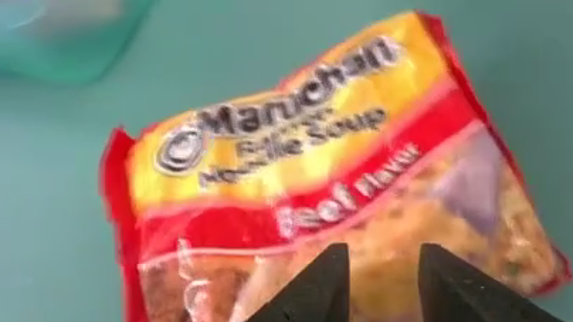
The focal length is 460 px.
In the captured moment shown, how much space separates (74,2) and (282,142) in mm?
122

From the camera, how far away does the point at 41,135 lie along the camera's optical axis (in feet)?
0.761

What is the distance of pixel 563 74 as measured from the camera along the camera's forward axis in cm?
17.5

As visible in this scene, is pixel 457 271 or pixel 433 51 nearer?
pixel 457 271

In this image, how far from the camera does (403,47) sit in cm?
15.4

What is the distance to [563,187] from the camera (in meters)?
0.154

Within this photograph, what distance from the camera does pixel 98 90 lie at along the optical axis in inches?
9.33

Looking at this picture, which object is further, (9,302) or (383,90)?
(9,302)

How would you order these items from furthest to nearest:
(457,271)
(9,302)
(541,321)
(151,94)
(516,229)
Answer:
(151,94)
(9,302)
(516,229)
(457,271)
(541,321)

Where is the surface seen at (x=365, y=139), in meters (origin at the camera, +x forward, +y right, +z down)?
(0.141, 0.025, -0.007)

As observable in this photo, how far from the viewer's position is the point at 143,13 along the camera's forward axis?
0.252 m

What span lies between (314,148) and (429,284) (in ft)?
0.215

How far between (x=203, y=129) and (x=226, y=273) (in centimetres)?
5.3

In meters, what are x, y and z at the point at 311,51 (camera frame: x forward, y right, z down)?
(0.214, 0.012, -0.050)

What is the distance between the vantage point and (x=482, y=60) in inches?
7.39

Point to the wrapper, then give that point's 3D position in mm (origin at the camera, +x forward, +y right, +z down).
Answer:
[326,193], at (136, 12, 10)

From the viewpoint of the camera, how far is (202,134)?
16.3 cm

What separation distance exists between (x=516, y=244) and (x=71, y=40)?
0.199 metres
